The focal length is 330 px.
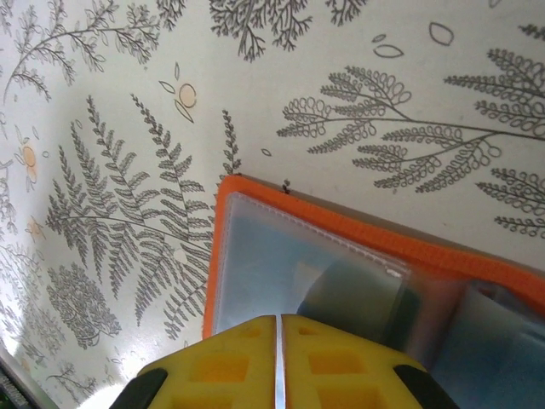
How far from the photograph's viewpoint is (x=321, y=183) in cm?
8.7

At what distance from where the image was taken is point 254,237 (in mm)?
99

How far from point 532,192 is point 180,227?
0.338ft

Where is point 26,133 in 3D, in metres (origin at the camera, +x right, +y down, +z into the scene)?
(-0.129, -0.037, 0.171)

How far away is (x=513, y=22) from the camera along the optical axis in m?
0.06

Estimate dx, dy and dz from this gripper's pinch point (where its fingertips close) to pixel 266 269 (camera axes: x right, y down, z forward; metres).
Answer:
(-0.004, -0.016, 0.005)

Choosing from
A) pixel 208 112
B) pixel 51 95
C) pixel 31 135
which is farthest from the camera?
pixel 31 135

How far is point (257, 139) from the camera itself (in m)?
0.09

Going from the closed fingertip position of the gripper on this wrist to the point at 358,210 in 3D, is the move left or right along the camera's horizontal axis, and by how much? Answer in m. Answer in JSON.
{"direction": "right", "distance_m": 0.020}

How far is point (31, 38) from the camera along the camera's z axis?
147 millimetres

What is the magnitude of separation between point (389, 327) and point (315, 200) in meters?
0.04

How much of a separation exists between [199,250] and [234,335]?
4.7 centimetres

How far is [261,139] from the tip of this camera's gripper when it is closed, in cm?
5.4

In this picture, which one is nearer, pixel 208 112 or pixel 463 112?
pixel 463 112

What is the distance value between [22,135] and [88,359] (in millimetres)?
133

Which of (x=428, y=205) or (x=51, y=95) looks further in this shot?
(x=51, y=95)

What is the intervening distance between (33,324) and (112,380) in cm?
9.7

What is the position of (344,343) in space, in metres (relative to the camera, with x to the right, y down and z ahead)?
(0.015, 0.030, 0.072)

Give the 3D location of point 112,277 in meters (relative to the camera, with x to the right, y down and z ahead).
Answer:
(-0.077, 0.035, 0.158)

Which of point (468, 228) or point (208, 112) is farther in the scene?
point (208, 112)

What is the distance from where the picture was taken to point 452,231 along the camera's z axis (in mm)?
72

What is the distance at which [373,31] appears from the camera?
7.2 cm

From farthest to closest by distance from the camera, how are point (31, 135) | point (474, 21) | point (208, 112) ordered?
point (31, 135), point (208, 112), point (474, 21)

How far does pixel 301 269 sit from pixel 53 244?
0.16 m

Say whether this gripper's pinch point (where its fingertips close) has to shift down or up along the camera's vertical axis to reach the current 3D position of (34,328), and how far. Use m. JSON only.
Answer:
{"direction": "down", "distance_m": 0.054}

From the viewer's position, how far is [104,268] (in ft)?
0.53

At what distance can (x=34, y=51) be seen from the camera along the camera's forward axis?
148mm
